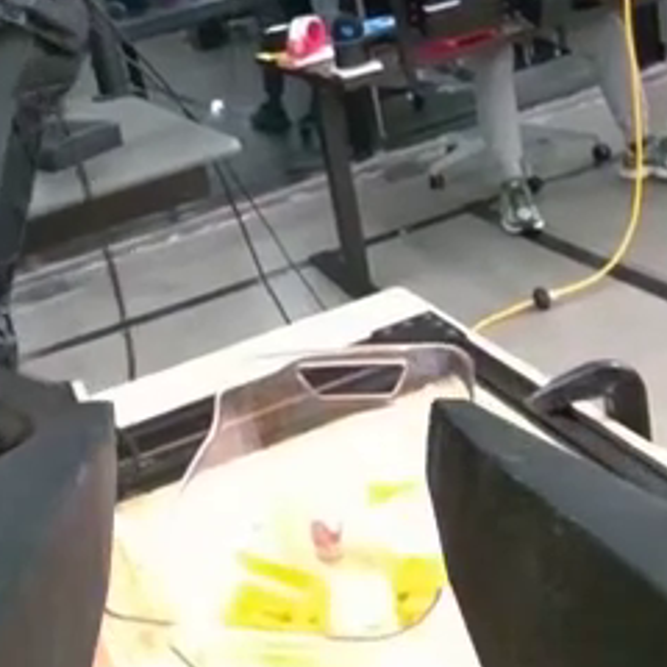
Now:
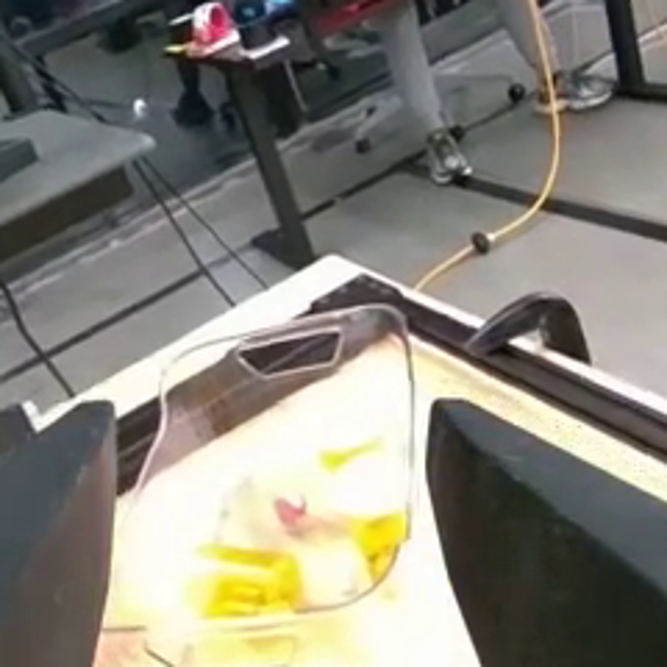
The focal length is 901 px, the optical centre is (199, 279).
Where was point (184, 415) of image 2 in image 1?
[235, 420]
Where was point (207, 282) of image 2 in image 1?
[262, 291]
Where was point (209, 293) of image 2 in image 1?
[264, 302]
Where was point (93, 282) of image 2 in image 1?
[146, 272]
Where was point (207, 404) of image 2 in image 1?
[257, 413]
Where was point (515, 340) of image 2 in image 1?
[578, 404]
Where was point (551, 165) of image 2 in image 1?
[626, 231]
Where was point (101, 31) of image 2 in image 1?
[191, 28]
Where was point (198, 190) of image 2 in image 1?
[264, 199]
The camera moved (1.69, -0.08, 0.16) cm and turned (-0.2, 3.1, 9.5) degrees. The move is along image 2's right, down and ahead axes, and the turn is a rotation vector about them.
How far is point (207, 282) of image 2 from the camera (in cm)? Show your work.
Same point in image 1: (262, 291)
Lens distortion: small
Without the rotation = (262, 291) rotated by (0.2, -3.1, -9.5) degrees = (214, 281)
Parallax in x = 214 − 207 = 7 px, too small to triangulate
Depth by eye ≈ 304.1 cm
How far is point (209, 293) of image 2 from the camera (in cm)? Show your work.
Same point in image 1: (264, 302)
Lens distortion: small
Without the rotation = (264, 302) rotated by (0.2, -3.1, -9.5) degrees = (218, 292)
Parallax in x = 218 − 209 = 9 px, too small to triangulate
Depth by eye ≈ 294.8 cm
